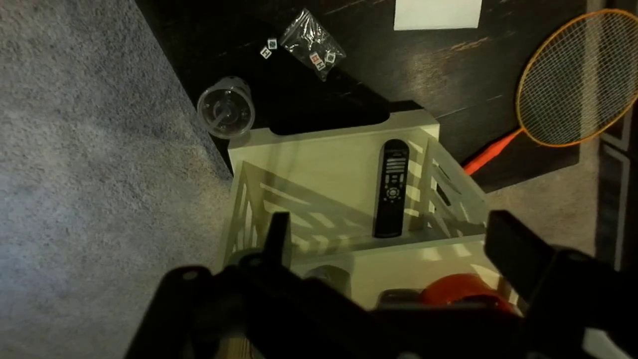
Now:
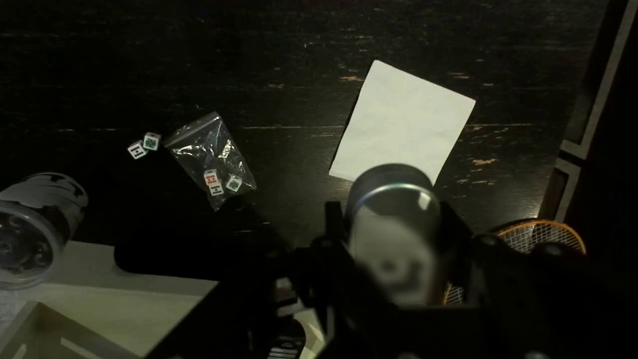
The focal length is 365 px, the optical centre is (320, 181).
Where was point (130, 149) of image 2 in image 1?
[262, 53]
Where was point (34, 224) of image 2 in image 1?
[239, 93]
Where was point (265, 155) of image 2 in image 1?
[346, 29]
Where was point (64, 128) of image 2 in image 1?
[221, 53]
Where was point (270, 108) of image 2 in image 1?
out of view
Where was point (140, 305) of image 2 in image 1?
[298, 150]
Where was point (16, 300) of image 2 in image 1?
[231, 161]
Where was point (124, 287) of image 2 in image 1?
[286, 140]
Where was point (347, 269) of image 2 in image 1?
on the gripper
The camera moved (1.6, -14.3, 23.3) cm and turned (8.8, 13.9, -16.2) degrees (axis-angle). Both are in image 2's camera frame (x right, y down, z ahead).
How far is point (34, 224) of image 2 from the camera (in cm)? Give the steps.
Match in image 1: (239, 93)
Lens distortion: small
With the camera's turn undone = (239, 93) rotated by (-8.8, -13.9, 16.2) degrees = (166, 113)
Shift in x = 166 − 34 = 132 px
Pixels from centre = 166 − 320 = -154 px
Depth = (focal length × move right − pixels from centre × move ahead) / shift = (365 × 1.6 − (-154) × 23.3) / 132 = (584 − (-3588.2)) / 132 = 4172.2 / 132 = 31.6 cm
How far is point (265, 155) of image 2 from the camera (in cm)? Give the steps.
Match in image 1: (346, 29)
Lens distortion: small
With the camera's turn undone = (346, 29) rotated by (-8.8, -13.9, 16.2) degrees = (291, 91)
Shift in y = 91 − 155 = -64 px
Pixels from centre = 91 − 181 = -90 px
Depth = (focal length × move down − pixels from centre × move ahead) / shift = (365 × (-14.3) − (-90) × 23.3) / (-64) = (-5219.5 − (-2097)) / (-64) = -3122.5 / (-64) = 48.8 cm
